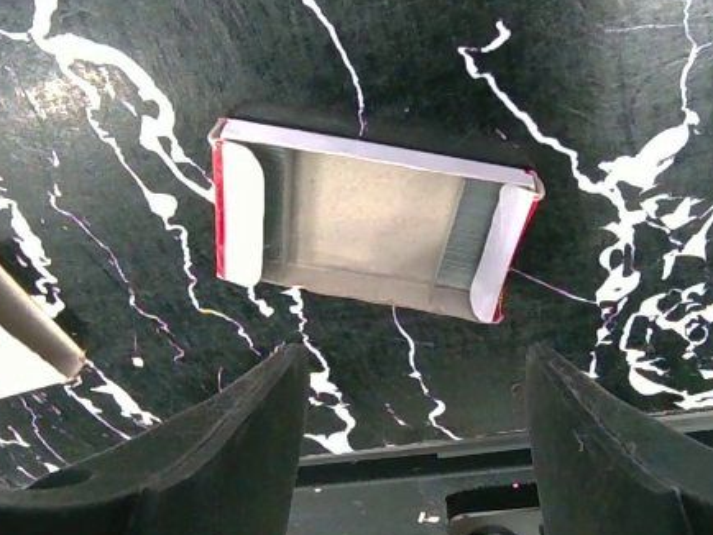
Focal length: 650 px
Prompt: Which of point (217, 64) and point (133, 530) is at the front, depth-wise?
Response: Point (133, 530).

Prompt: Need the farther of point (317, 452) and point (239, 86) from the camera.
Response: Point (317, 452).

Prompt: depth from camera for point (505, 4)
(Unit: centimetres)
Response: Approximately 12 cm.

